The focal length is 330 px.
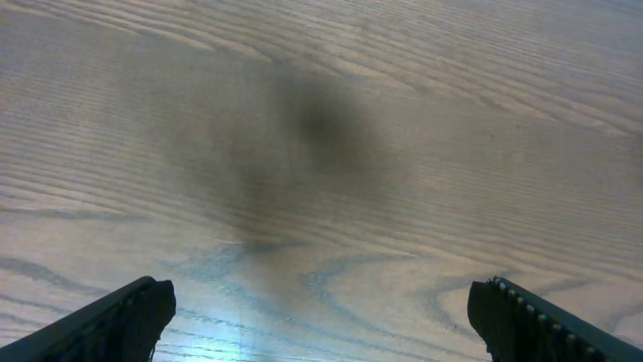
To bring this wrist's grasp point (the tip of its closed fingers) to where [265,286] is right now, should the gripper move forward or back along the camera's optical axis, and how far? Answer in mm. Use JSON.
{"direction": "forward", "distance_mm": 192}

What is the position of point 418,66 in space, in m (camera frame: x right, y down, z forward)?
(0.108, -0.131, 0.372)

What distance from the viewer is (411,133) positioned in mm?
349

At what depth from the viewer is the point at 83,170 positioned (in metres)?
0.288

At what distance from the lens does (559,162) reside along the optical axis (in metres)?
0.369

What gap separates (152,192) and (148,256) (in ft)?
0.186

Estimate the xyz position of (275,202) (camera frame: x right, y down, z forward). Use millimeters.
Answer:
(-45, 20, 308)

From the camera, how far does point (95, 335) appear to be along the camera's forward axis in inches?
2.71

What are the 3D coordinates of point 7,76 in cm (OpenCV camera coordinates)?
(-29.2, -9.7, 29.9)

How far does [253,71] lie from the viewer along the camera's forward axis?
0.339 metres

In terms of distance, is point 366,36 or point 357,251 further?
point 366,36

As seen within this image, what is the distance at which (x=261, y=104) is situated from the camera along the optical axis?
0.331 metres

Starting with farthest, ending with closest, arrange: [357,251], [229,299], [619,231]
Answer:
[619,231] > [357,251] > [229,299]

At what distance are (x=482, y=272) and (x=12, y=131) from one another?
0.456m

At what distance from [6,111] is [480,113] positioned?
471mm

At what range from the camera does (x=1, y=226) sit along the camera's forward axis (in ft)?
0.876

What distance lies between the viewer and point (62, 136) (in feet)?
0.960

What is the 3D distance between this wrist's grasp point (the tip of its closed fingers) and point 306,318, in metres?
0.210

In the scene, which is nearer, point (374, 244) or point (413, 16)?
point (374, 244)

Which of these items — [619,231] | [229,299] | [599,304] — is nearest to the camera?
[229,299]

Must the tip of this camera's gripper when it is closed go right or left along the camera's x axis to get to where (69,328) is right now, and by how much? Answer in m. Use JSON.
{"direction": "left", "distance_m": 0.050}

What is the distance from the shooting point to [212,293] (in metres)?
0.279

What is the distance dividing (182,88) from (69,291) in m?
0.202

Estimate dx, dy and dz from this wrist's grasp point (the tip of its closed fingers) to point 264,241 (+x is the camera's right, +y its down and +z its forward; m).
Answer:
(-0.053, 0.021, 0.202)

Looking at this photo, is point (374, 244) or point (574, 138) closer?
point (374, 244)

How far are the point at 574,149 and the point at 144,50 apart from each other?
19.14 inches

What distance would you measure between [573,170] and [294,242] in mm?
327
